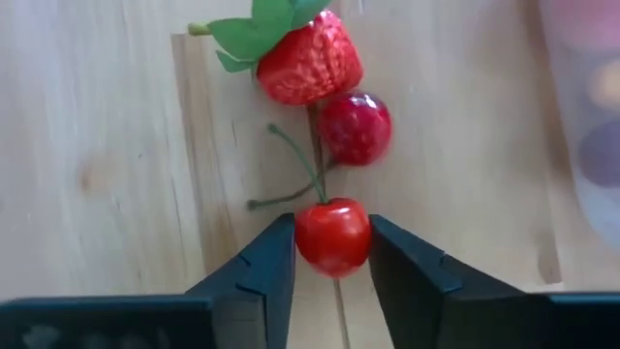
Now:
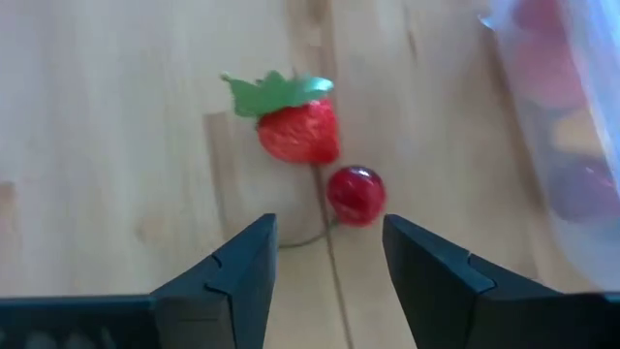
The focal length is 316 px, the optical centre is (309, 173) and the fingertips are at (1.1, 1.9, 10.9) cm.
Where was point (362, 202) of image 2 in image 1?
[364, 139]
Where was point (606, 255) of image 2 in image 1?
out of view
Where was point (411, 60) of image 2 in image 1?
out of view
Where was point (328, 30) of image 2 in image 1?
out of view
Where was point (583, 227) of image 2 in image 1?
[614, 192]
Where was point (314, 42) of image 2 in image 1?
out of view
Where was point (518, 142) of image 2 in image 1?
[548, 91]
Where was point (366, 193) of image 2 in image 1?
[370, 129]
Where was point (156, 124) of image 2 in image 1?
[108, 44]
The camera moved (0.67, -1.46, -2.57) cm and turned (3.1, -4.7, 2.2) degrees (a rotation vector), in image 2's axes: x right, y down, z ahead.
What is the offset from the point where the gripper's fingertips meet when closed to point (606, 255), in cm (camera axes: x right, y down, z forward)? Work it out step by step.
Match in image 1: out of view, so can't triangulate
Estimated depth ≈ 13.0 cm
Right of the camera ≈ 12.4 cm
Down from the camera ≈ 3.4 cm
From the fingertips = (right, down, depth) - fingertips = (12.4, 3.4, 13.0) - (1.1, 1.9, 10.9) = (11.3, 1.5, 2.1) cm
Between the fingers? no
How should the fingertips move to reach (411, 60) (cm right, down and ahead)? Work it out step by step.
Match in image 1: out of view, so can't triangulate
Estimated depth ≈ 14.4 cm
Right of the camera = (x - centre x) · depth / focal length = (411 - 309) · 14.4 / 316 = 4.6 cm
Down from the camera = (y - centre y) · depth / focal length = (60 - 173) · 14.4 / 316 = -5.1 cm
From the fingertips = (right, down, depth) - fingertips = (4.6, -5.1, 14.4) - (1.1, 1.9, 10.9) = (3.5, -7.0, 3.5) cm
Between the fingers? no
